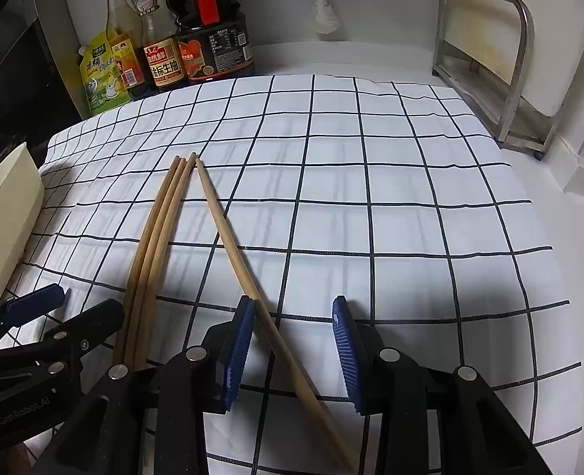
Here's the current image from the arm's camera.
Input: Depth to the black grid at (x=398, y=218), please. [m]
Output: 0.155 m
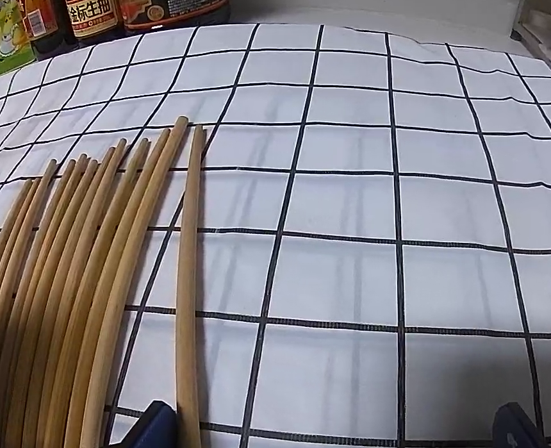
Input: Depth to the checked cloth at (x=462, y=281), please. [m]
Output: 0.133 m
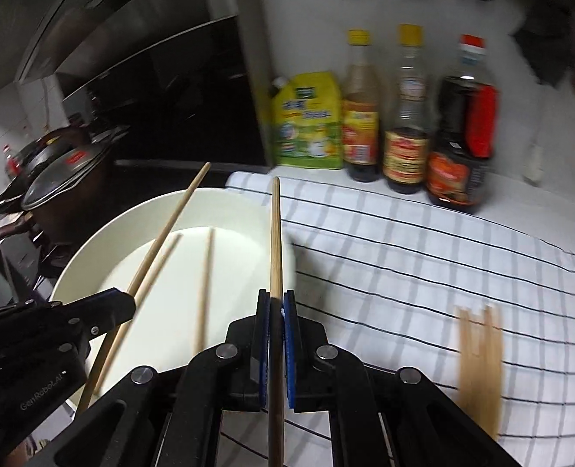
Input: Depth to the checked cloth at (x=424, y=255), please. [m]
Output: 0.303 m
